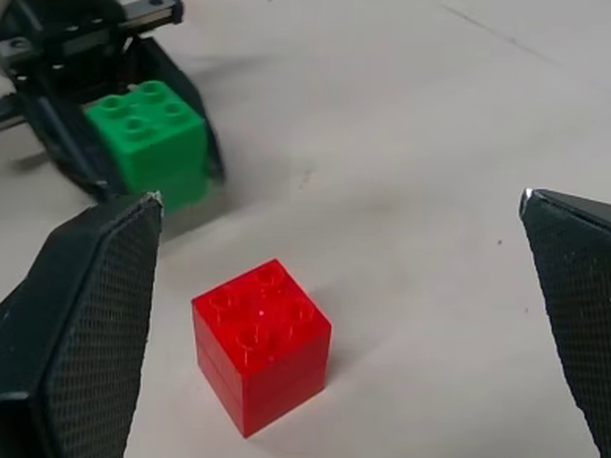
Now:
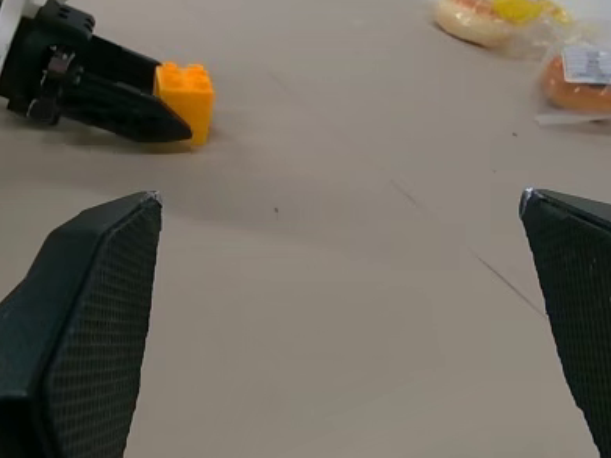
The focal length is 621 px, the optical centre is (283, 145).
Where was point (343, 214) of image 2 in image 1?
out of view
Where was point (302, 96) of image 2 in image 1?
out of view
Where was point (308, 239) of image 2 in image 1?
[302, 13]
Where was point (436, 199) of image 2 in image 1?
out of view
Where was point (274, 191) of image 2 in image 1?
out of view
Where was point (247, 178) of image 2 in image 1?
out of view
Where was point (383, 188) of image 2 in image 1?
out of view
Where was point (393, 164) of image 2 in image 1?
out of view
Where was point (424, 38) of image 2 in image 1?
out of view
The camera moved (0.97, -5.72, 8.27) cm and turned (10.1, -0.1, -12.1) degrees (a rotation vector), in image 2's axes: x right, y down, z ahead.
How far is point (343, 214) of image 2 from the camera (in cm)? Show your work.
Same point in image 1: out of view, so can't triangulate
Estimated depth ≈ 34.1 cm
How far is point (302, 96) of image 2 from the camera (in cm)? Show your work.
Same point in image 1: out of view, so can't triangulate
Estimated depth ≈ 46.3 cm
